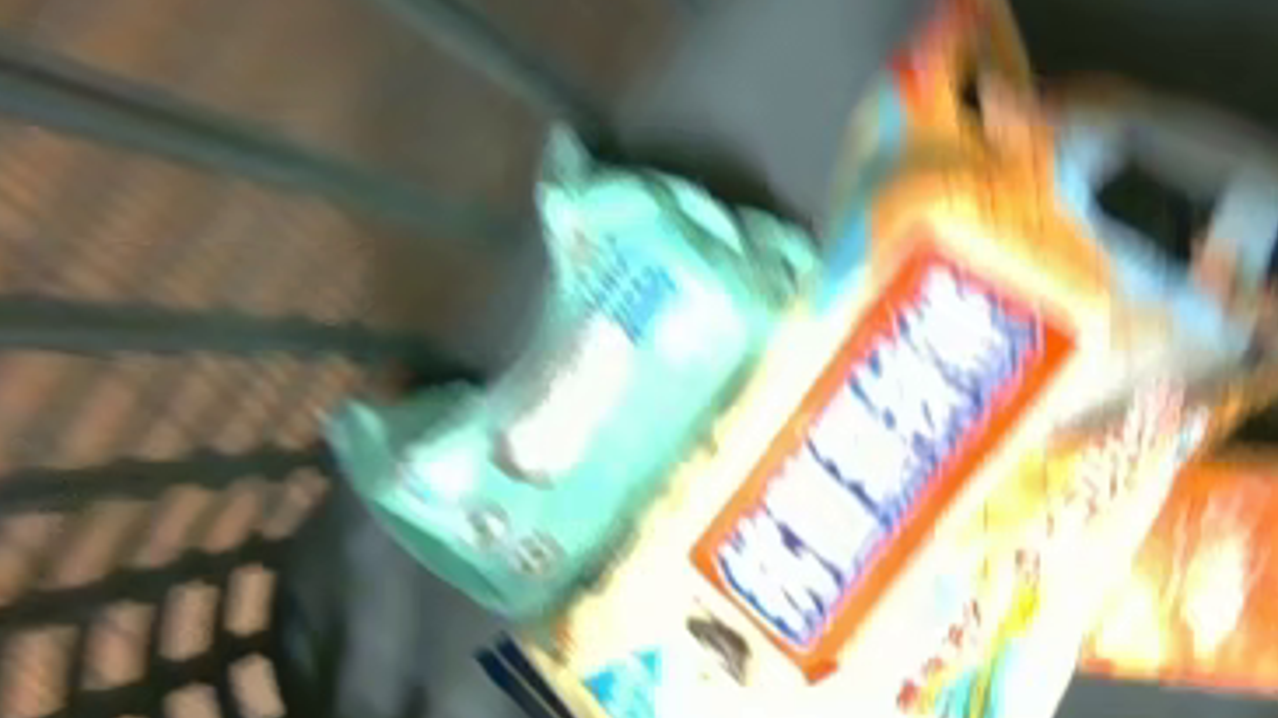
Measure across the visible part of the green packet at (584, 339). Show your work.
Physical span ≈ 11.2 cm
Edges: (417, 555), (700, 190)
Apparent span = √((700 − 417)² + (555 − 190)²) = 462 px
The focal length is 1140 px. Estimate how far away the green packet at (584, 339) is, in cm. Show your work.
Depth = focal length × physical span / apparent span = 1140 × 11.2 / 462 = 27.6 cm
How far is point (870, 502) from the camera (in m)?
0.227
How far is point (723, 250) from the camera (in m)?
0.269
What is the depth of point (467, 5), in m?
0.195
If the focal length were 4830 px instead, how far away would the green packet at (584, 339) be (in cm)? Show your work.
Depth = focal length × physical span / apparent span = 4830 × 11.2 / 462 = 117.1 cm
